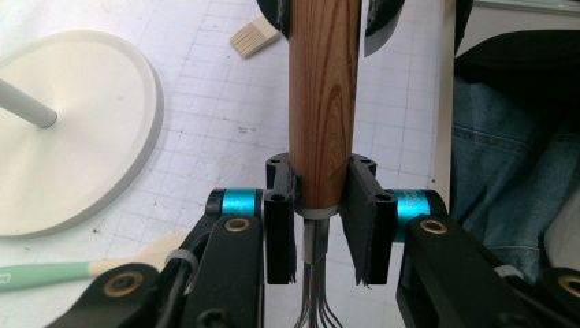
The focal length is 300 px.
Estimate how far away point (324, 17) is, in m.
0.08
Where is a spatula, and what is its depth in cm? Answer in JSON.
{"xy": [26, 276], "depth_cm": 22.5}
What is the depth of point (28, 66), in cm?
29.4
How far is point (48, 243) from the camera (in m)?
0.24
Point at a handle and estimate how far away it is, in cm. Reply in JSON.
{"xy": [324, 25], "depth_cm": 8.0}
